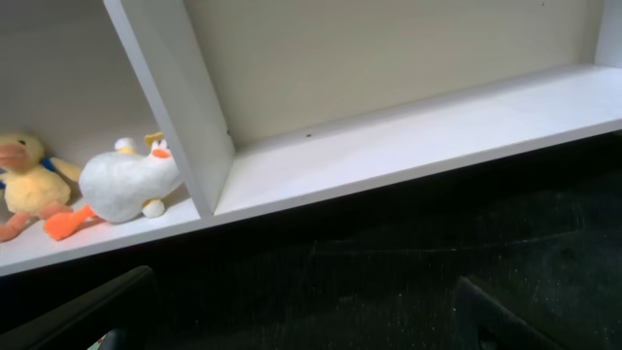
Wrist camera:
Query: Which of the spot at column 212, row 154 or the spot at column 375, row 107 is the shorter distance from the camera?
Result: spot at column 212, row 154
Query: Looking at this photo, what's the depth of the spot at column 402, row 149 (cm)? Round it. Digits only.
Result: 35
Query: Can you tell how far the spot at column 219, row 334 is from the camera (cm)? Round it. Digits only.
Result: 30
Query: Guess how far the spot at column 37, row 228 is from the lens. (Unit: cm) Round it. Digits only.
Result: 39
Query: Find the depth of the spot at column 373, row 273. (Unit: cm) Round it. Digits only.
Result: 32
